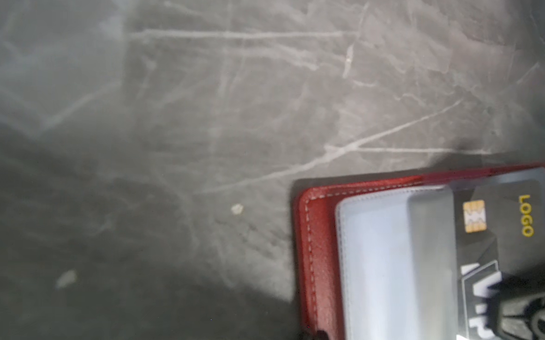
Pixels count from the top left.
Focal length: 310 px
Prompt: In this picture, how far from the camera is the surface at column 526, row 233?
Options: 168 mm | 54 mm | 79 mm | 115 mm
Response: 115 mm

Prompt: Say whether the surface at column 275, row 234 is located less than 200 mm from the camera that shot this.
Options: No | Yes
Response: Yes

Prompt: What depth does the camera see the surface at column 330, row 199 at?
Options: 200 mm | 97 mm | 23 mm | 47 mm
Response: 97 mm

